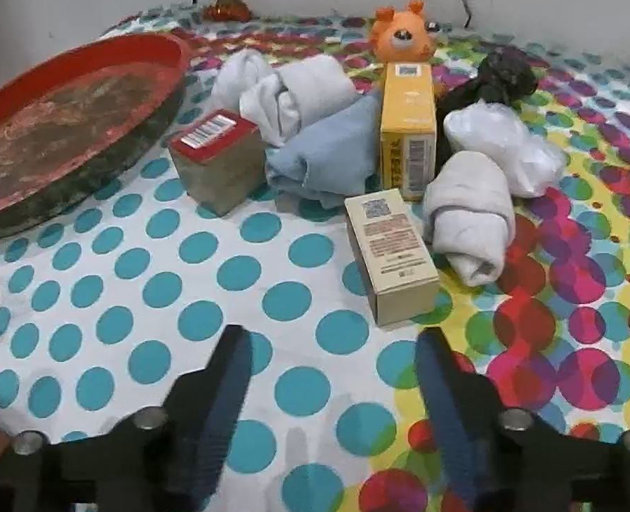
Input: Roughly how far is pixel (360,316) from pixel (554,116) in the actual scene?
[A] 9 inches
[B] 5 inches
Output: A
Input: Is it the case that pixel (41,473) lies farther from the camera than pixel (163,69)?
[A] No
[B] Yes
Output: A
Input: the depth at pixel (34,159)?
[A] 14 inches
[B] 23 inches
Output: A
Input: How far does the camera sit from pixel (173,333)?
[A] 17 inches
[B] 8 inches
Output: B
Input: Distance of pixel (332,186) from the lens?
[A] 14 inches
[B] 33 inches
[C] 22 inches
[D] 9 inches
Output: D
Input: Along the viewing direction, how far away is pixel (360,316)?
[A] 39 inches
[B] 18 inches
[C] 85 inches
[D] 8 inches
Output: D
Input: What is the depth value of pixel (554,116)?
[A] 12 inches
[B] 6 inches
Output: A
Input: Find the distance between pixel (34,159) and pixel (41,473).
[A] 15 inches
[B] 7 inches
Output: A
